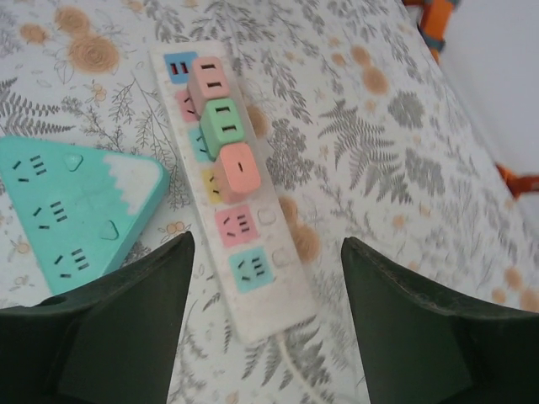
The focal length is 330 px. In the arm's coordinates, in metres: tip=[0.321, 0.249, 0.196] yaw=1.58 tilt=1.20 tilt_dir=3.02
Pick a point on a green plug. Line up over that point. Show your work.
Green plug: at (226, 122)
Spot straight below the gripper: (214, 274)
Error right in the image ≈ -0.006 m (measured parallel to the ground, though from here the point appears right of the landing spot)
Error up in the image ≈ 0.121 m
Image right, in the arm's axes = (cos(yaw), sin(yaw)) = (cos(1.58), sin(1.58)) = (-0.009, 1.000)
Image up, in the arm's axes = (-sin(yaw), cos(yaw)) = (-1.000, -0.009)
Move = error right · image right + error up · image up = -0.006 · (-0.009, 1.000) + 0.121 · (-1.000, -0.009) = (-0.121, -0.007) m
New position = tip + move = (0.321, 0.249) + (-0.121, -0.007) = (0.200, 0.242) m
Length of the move = √((-0.121)² + (-0.007)²) = 0.121 m
Lined up before the move (within 0.02 m)? 0.121 ≥ 0.02, so no
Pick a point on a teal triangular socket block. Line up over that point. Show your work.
Teal triangular socket block: at (71, 210)
Spot straight below the gripper: (214, 274)
Error right in the image ≈ -0.119 m
Error up in the image ≈ 0.045 m
Image right, in the arm's axes = (cos(yaw), sin(yaw)) = (cos(1.58), sin(1.58)) = (-0.009, 1.000)
Image up, in the arm's axes = (-sin(yaw), cos(yaw)) = (-1.000, -0.009)
Move = error right · image right + error up · image up = -0.119 · (-0.009, 1.000) + 0.045 · (-1.000, -0.009) = (-0.044, -0.119) m
New position = tip + move = (0.321, 0.249) + (-0.044, -0.119) = (0.277, 0.130) m
Length of the move = √((-0.044)² + (-0.119)²) = 0.127 m
Lined up before the move (within 0.02 m)? 0.127 ≥ 0.02, so no
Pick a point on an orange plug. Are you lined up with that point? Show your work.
Orange plug: at (237, 167)
Spot straight below the gripper: (214, 274)
Error right in the image ≈ 0.007 m
Error up in the image ≈ 0.083 m
Image right, in the arm's axes = (cos(yaw), sin(yaw)) = (cos(1.58), sin(1.58)) = (-0.009, 1.000)
Image up, in the arm's axes = (-sin(yaw), cos(yaw)) = (-1.000, -0.009)
Move = error right · image right + error up · image up = 0.007 · (-0.009, 1.000) + 0.083 · (-1.000, -0.009) = (-0.083, 0.006) m
New position = tip + move = (0.321, 0.249) + (-0.083, 0.006) = (0.238, 0.255) m
Length of the move = √((-0.083)² + 0.006²) = 0.083 m
Lined up (within 0.02 m)? 0.083 ≥ 0.02, so no
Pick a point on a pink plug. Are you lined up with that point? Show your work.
Pink plug: at (209, 80)
Spot straight below the gripper: (214, 274)
Error right in the image ≈ -0.023 m
Error up in the image ≈ 0.158 m
Image right, in the arm's axes = (cos(yaw), sin(yaw)) = (cos(1.58), sin(1.58)) = (-0.009, 1.000)
Image up, in the arm's axes = (-sin(yaw), cos(yaw)) = (-1.000, -0.009)
Move = error right · image right + error up · image up = -0.023 · (-0.009, 1.000) + 0.158 · (-1.000, -0.009) = (-0.158, -0.024) m
New position = tip + move = (0.321, 0.249) + (-0.158, -0.024) = (0.163, 0.225) m
Length of the move = √((-0.158)² + (-0.024)²) = 0.160 m
Lined up (within 0.02 m)? 0.160 ≥ 0.02, so no
